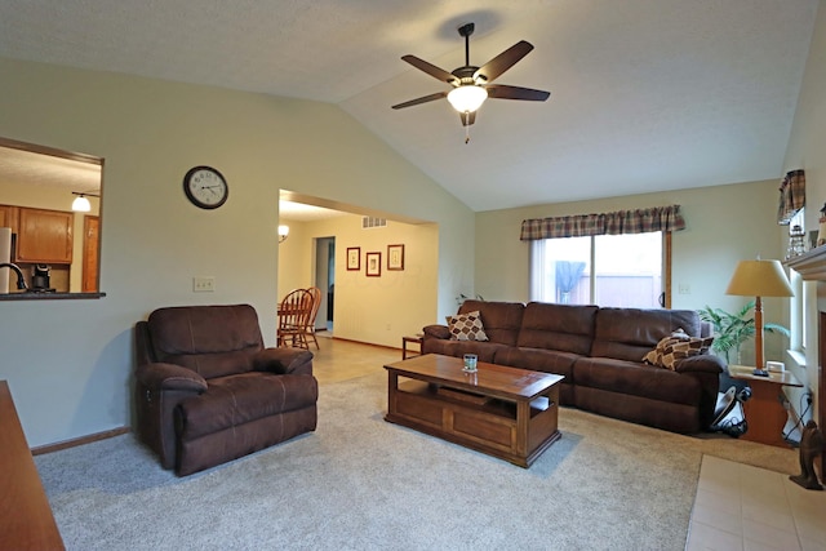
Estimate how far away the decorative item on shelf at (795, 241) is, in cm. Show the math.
Endpoints: (798, 224), (794, 257)
Real size ≈ 23.5 cm
Size in pixels = sqrt((798 - 794)^2 + (257 - 224)^2) = 33 px
Focal length ≈ 400 px
Depth = focal length * real size / size in pixels = 400 * 23.5 / 33 = 284.8 cm
